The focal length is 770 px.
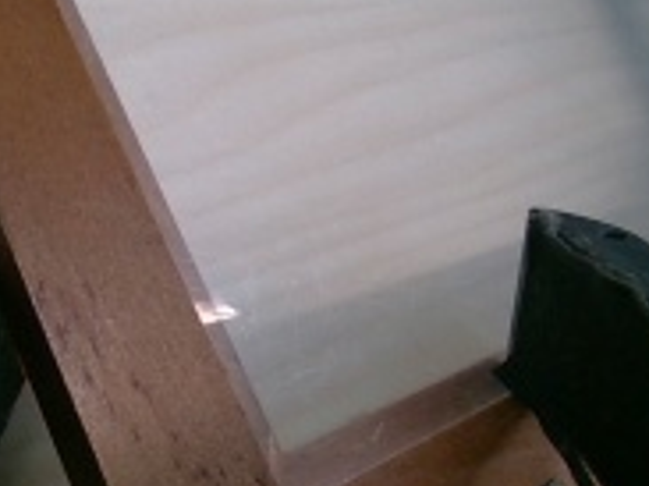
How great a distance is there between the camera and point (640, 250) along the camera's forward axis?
9.0 centimetres

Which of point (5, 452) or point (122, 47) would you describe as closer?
point (5, 452)

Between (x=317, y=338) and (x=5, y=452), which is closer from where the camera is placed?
(x=5, y=452)

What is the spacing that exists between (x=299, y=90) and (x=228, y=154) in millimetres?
27

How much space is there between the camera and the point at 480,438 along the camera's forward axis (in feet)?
0.300

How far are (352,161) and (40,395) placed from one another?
0.110m

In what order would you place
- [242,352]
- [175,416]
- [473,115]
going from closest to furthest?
[175,416] → [242,352] → [473,115]

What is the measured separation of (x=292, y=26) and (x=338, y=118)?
0.075 ft

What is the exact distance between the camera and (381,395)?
0.492ft

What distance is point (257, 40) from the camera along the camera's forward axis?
0.160 m

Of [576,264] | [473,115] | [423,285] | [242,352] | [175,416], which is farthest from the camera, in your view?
[473,115]

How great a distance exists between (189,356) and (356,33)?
0.129 metres

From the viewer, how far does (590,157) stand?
233mm

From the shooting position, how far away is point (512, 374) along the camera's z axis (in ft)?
0.325

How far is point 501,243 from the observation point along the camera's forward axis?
0.629ft

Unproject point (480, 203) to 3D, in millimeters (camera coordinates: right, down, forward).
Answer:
(36, -9, 192)

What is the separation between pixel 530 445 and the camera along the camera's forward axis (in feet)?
0.290

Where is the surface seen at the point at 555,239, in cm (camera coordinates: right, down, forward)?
(2.5, 0.0, 9.2)

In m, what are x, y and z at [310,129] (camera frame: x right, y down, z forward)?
(-0.003, -0.024, 0.162)

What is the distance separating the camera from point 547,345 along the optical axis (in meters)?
0.092

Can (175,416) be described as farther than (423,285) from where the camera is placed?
No

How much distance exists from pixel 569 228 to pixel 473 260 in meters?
0.090
